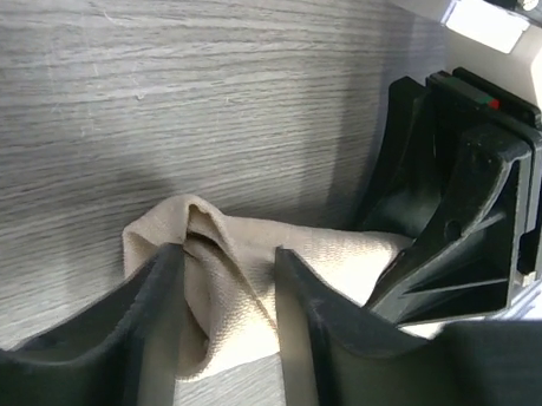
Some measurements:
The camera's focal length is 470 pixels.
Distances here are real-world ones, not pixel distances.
Between the point at 346,326 and the point at 198,90, the distance is 10 cm.
Given the point at 319,126 and the point at 346,326, the farther one from the lens is the point at 319,126.
When the point at 384,116 and the point at 193,118 are compared by distance to the camera, the closer is the point at 193,118.
In this photo, of the point at 49,185 and the point at 424,179, the more distant one is the point at 424,179.
The distance from the camera to the point at 198,90 is 16 cm.
distance from the point at 384,116 to the point at 193,118 is roughly 13 cm
The direct distance between the point at 49,185 and the point at 319,126 works out to 12 cm.
